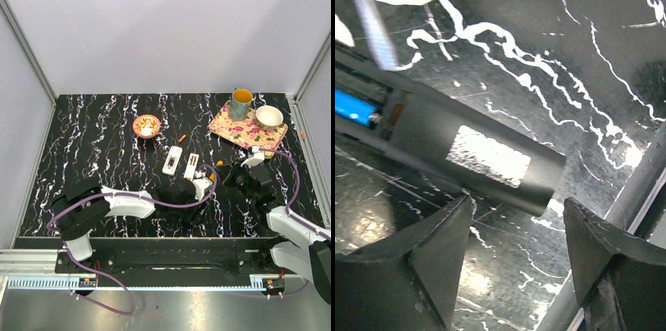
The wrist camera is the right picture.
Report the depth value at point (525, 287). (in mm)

172

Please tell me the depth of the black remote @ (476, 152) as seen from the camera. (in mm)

138

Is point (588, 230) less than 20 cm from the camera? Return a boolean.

true

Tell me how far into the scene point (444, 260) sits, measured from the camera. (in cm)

10.1

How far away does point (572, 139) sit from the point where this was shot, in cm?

17.0

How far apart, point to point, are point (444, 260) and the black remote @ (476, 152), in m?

0.057

